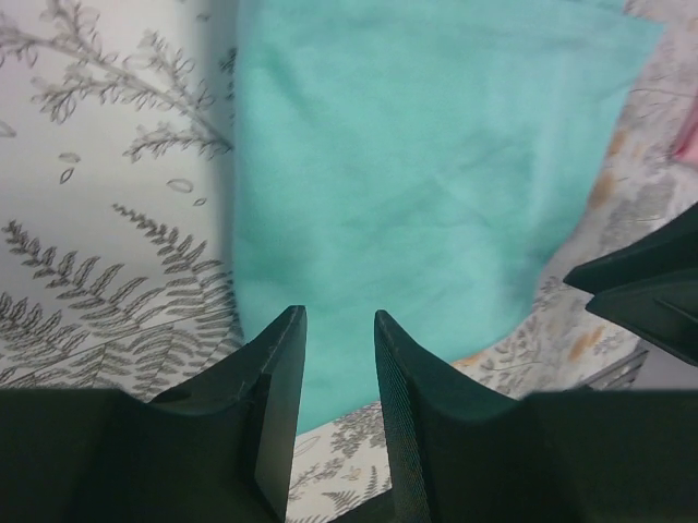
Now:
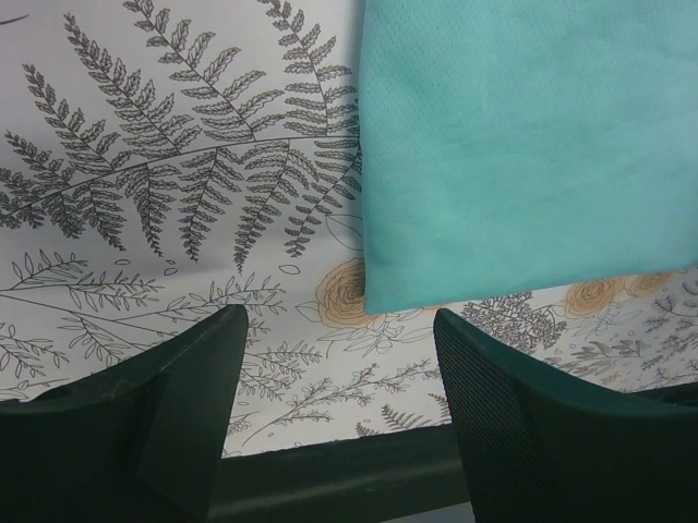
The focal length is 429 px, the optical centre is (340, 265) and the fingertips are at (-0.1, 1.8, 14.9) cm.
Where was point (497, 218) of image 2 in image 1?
[356, 351]
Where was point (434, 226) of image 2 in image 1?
[309, 370]
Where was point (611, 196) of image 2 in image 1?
[430, 315]
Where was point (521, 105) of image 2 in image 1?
[357, 274]
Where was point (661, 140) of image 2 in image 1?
[453, 273]
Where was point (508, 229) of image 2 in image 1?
[365, 356]
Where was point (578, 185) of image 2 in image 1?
[406, 315]
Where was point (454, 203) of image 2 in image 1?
[321, 348]
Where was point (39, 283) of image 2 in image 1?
out of view
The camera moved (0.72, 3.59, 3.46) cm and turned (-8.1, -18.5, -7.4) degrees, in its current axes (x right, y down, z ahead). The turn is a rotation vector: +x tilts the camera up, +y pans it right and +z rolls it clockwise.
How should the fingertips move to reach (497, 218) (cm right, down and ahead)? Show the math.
Same point in image 1: (356, 351)
Lens distortion: small
Without the rotation = (356, 351) rotated by (8.1, 18.5, 7.4) degrees = (492, 303)
Disparity in y = 303 - 218 = 85 px
Pixels from centre = 303 - 265 = 38 px
Depth = (focal length * move down - pixels from centre * move ahead) / disparity = (429 * 3.59 - 38 * 3.46) / 85 = (1540.11 - 131.48) / 85 = 1408.63 / 85 = 16.6 cm
Right of the camera = (x - centre x) * depth / focal length = (497 - 340) * 16.6 / 429 = 6.1 cm
Down from the camera = (y - centre y) * depth / focal length = (218 - 265) * 16.6 / 429 = -1.8 cm
Offset = (right, down, depth) - fingertips = (6.1, -1.8, 16.6) - (-0.1, 1.8, 14.9) = (6.2, -3.6, 1.7) cm
Would the fingertips close on that exact spot? no
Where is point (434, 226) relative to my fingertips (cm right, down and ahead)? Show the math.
Same point in image 1: (309, 370)
Lens distortion: small
Without the rotation = (309, 370) rotated by (8.1, 18.5, 7.4) degrees = (439, 313)
Disparity in y = 313 - 226 = 87 px
Pixels from centre = 313 - 265 = 48 px
Depth = (focal length * move down - pixels from centre * move ahead) / disparity = (429 * 3.59 - 48 * 3.46) / 87 = (1540.11 - 166.08) / 87 = 1374.03 / 87 = 15.8 cm
Right of the camera = (x - centre x) * depth / focal length = (434 - 340) * 15.8 / 429 = 3.5 cm
Down from the camera = (y - centre y) * depth / focal length = (226 - 265) * 15.8 / 429 = -1.4 cm
Offset = (right, down, depth) - fingertips = (3.5, -1.4, 15.8) - (-0.1, 1.8, 14.9) = (3.6, -3.2, 0.9) cm
Would the fingertips close on that exact spot? no
